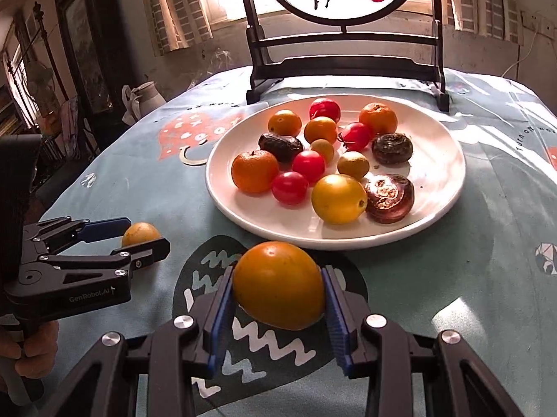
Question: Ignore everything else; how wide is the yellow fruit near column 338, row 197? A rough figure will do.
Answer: 4 cm

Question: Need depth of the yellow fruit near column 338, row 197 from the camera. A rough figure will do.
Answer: 17 cm

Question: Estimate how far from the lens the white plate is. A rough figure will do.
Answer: 22 cm

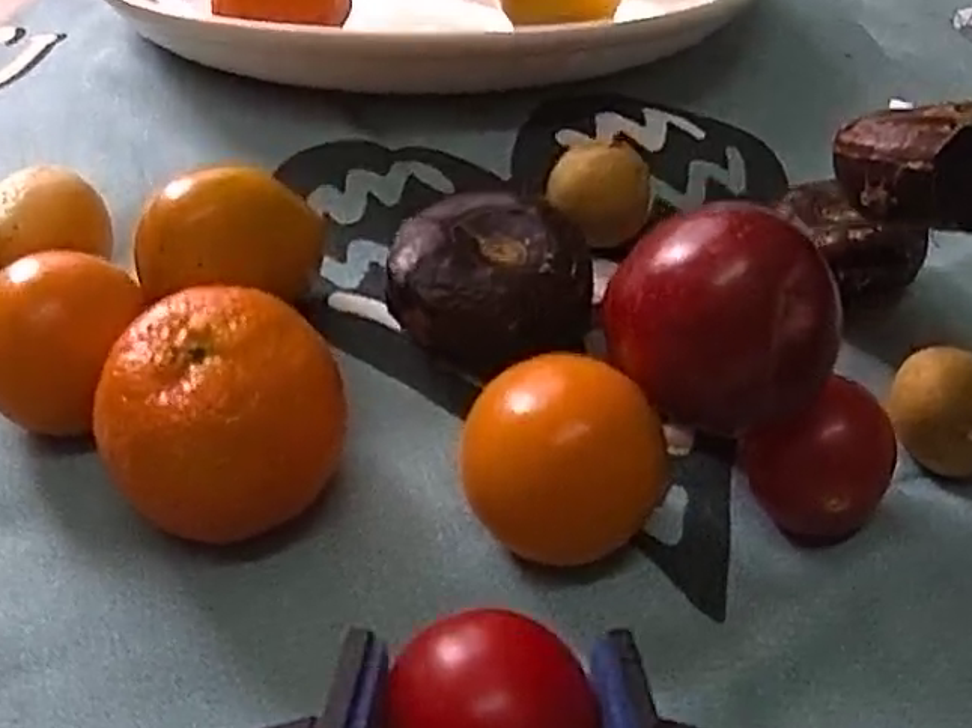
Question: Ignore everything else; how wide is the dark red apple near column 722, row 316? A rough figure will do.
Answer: 4 cm

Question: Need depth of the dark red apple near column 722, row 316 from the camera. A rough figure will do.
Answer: 14 cm

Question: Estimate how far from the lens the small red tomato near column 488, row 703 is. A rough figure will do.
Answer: 11 cm

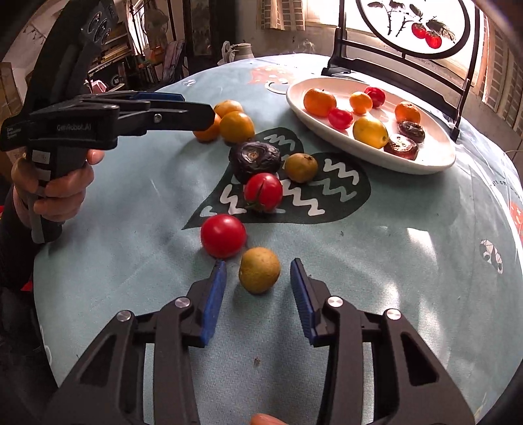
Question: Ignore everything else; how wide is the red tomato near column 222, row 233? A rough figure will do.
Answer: 3 cm

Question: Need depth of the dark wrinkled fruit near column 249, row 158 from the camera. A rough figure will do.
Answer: 17 cm

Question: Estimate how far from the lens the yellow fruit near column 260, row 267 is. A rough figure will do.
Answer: 11 cm

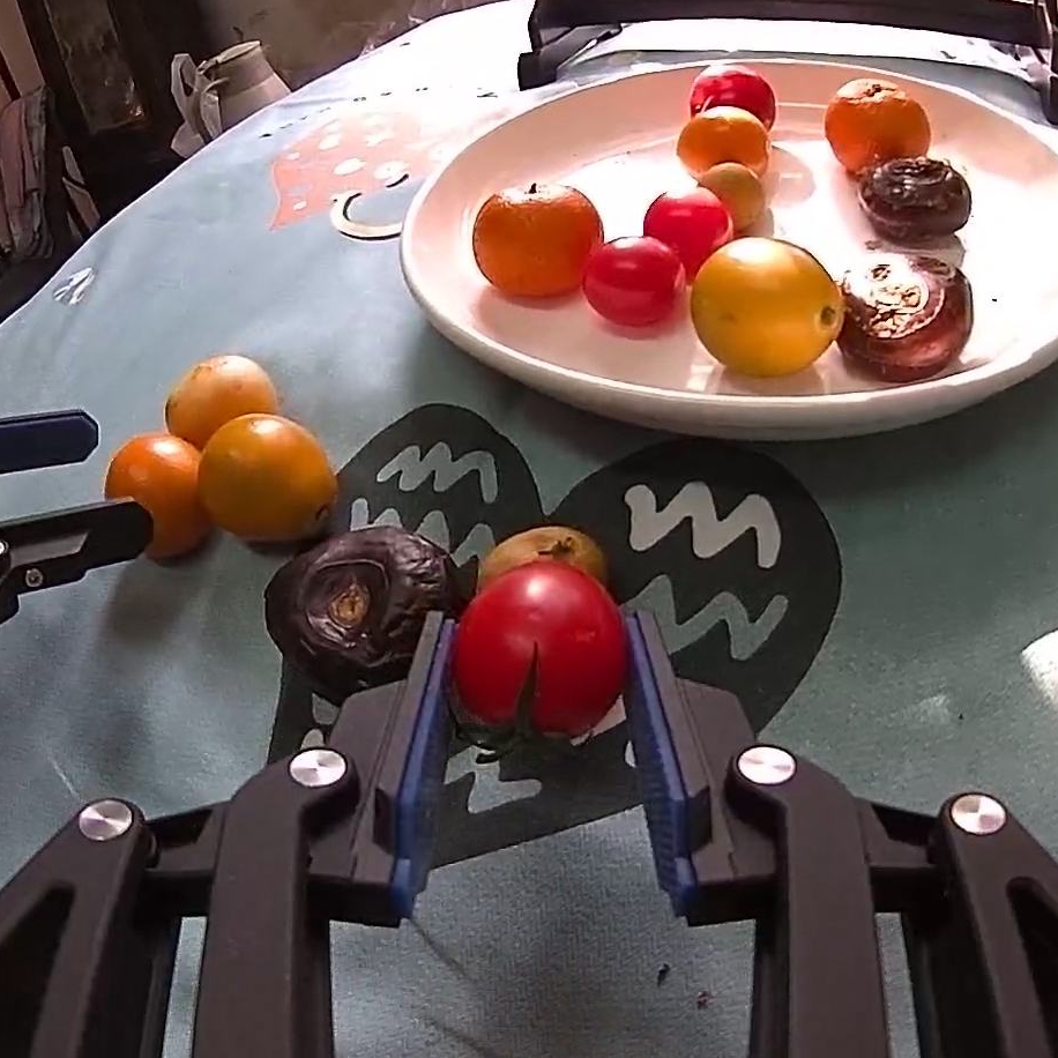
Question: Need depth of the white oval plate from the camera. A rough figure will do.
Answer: 20 cm

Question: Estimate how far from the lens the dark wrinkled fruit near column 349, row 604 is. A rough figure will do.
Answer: 16 cm

